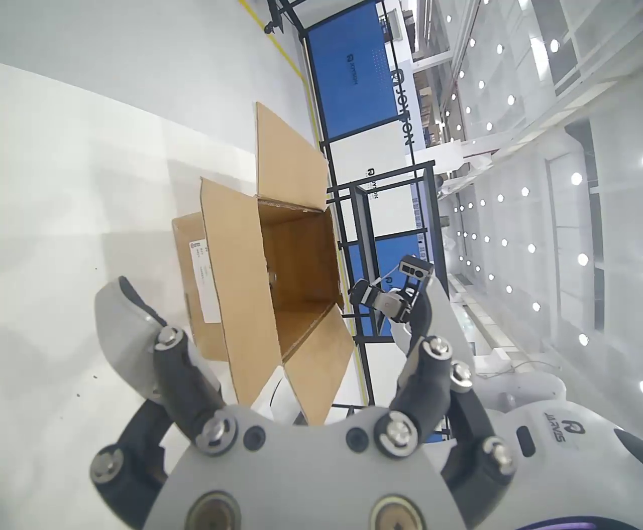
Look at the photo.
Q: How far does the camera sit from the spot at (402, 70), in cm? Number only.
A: 292.8
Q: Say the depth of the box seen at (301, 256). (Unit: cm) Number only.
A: 57.6
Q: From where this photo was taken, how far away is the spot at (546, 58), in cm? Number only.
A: 289.0
